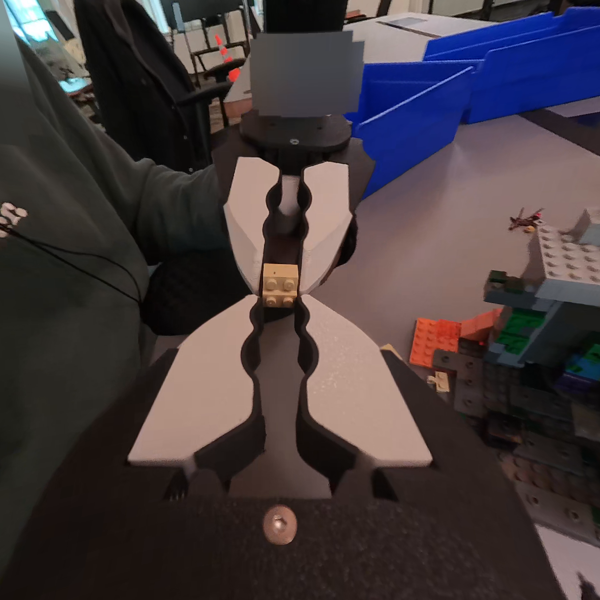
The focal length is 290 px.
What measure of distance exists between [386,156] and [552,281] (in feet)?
1.04

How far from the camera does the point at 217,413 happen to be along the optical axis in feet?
0.23

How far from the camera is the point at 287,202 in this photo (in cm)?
20.5

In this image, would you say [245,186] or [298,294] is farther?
[245,186]

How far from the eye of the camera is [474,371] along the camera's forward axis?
0.720 ft

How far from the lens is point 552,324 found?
188 millimetres

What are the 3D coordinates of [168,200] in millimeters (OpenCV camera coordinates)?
(-151, -111, 330)

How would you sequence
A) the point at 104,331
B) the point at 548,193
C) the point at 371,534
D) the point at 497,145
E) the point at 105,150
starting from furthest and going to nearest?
the point at 497,145
the point at 548,193
the point at 105,150
the point at 104,331
the point at 371,534

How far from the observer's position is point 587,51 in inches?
20.72

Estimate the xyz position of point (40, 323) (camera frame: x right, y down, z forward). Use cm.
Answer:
(-16.6, 1.5, 17.4)

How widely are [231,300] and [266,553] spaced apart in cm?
25.2

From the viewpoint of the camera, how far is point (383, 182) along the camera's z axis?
44.5 centimetres

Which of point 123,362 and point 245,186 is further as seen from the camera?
point 123,362

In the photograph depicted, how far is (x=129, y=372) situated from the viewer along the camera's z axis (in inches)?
9.26

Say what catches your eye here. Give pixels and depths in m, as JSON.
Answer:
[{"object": "brick-built model", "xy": [573, 271], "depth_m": 0.152}]

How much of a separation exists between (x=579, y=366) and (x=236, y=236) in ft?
0.68

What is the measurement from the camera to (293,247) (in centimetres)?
22.5

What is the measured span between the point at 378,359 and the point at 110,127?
4.589ft
